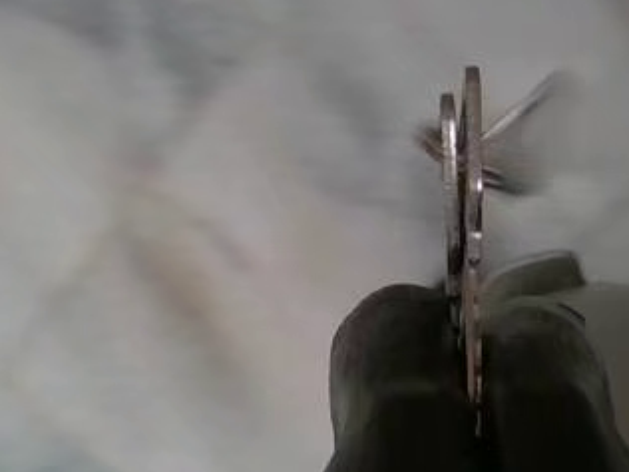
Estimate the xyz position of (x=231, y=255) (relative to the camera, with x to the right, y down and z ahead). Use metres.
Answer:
(-0.062, 0.016, 0.619)

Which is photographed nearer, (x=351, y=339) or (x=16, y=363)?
(x=351, y=339)

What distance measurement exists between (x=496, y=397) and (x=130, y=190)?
0.584 m

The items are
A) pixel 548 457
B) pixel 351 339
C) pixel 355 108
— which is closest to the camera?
pixel 548 457

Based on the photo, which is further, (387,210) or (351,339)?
(387,210)

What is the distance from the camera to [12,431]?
2.152ft

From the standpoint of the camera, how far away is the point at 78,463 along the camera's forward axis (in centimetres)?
64.9

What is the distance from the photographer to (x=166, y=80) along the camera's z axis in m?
0.620

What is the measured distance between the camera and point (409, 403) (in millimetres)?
69

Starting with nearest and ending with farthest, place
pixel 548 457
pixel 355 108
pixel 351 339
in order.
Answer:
pixel 548 457, pixel 351 339, pixel 355 108

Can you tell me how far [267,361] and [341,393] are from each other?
1.782 ft

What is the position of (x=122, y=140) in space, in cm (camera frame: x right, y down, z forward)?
(-14.3, -7.0, 62.9)

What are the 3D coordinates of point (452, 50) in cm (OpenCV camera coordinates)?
(10.1, -13.4, 58.8)

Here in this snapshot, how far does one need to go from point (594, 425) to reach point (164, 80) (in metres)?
0.585

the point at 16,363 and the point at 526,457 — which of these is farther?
the point at 16,363

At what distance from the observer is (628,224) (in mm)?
576

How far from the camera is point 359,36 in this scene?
596mm

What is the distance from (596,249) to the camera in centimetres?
58.3

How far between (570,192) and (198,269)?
286mm

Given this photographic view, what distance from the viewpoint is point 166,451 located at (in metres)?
0.637

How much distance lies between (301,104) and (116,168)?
15.0cm

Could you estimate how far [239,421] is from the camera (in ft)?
2.048

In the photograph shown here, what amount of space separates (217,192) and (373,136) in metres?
0.124
